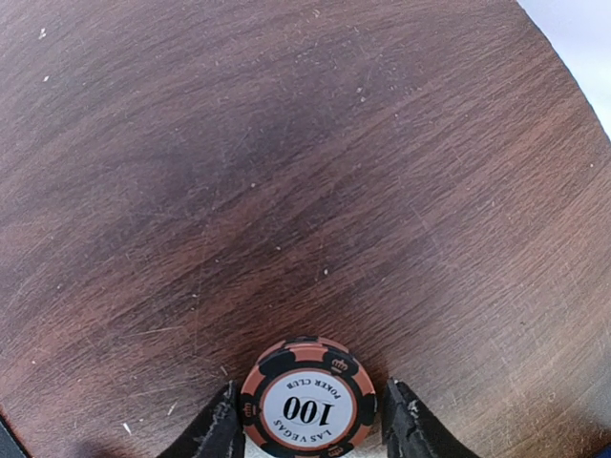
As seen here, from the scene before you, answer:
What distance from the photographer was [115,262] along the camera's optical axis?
9.7 cm

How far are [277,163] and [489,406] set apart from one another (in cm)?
11.8

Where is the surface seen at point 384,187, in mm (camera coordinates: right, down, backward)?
(24, -13, -103)

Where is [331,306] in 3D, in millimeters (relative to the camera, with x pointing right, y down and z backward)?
(7, 25, -99)

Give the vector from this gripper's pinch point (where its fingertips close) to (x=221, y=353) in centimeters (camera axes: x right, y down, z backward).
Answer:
(-3.0, -1.4, -0.4)

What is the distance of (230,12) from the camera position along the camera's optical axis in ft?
0.354

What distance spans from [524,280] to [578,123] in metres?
0.082

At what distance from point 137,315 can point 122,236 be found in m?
0.027

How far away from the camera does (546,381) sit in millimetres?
98

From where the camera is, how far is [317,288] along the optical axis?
0.099 m

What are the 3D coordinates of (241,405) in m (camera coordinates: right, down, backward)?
(-0.020, 0.051, -0.081)

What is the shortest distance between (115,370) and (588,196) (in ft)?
0.669

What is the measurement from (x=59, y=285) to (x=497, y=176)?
0.168 meters

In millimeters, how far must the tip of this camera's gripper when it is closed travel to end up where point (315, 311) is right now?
29

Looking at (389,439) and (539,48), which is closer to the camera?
(389,439)

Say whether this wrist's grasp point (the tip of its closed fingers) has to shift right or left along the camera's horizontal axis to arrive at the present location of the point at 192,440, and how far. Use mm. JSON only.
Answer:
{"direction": "left", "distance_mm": 29}

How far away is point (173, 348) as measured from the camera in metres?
0.095

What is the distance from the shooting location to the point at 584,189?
10.7 cm

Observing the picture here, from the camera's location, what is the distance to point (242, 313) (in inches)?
3.83

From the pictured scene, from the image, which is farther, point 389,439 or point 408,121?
point 408,121

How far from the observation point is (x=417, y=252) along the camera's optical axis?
101 millimetres

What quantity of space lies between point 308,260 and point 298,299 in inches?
0.48

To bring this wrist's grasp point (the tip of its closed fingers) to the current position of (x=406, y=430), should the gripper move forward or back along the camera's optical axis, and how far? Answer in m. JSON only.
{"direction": "back", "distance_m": 0.028}

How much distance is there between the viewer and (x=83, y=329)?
0.094m

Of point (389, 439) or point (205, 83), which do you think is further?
point (205, 83)
